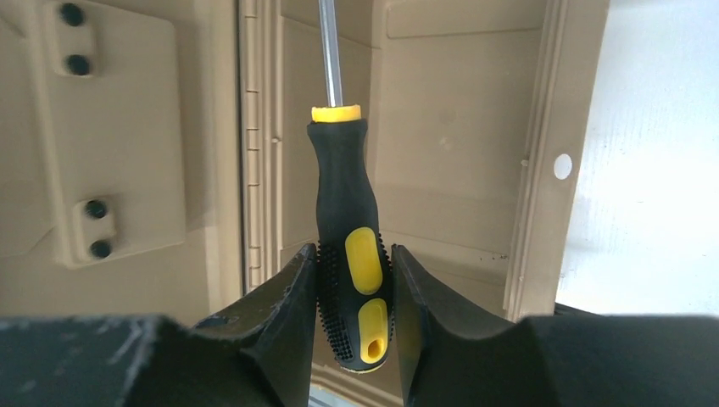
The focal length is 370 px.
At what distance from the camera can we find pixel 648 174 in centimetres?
32.1

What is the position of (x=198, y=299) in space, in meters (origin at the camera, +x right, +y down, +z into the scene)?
(-0.142, 0.082, 0.322)

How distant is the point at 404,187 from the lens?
0.436 metres

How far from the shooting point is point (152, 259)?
0.282 metres

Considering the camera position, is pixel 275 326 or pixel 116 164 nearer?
pixel 275 326

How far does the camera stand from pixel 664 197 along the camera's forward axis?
318mm

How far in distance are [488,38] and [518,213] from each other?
221mm

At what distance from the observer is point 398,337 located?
0.130 m

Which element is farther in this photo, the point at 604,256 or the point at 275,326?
the point at 604,256

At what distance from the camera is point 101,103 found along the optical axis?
0.772 feet

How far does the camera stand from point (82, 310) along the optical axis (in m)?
0.245

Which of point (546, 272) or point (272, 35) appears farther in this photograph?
point (272, 35)

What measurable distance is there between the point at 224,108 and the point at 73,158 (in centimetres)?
11.4

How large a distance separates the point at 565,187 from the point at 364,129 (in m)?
0.141

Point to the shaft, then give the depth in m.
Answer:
(329,51), 0.121 m

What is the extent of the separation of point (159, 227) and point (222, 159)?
0.245 feet

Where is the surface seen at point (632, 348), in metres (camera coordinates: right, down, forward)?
(0.024, 0.012, 0.031)

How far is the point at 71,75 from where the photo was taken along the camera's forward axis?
22.0cm
